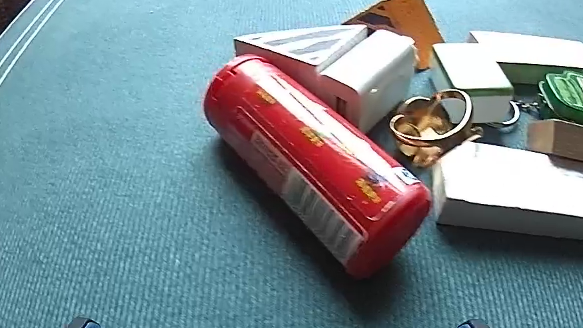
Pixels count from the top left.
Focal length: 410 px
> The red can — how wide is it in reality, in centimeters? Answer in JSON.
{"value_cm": 3.1}
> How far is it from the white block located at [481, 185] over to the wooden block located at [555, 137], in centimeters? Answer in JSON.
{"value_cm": 4.2}
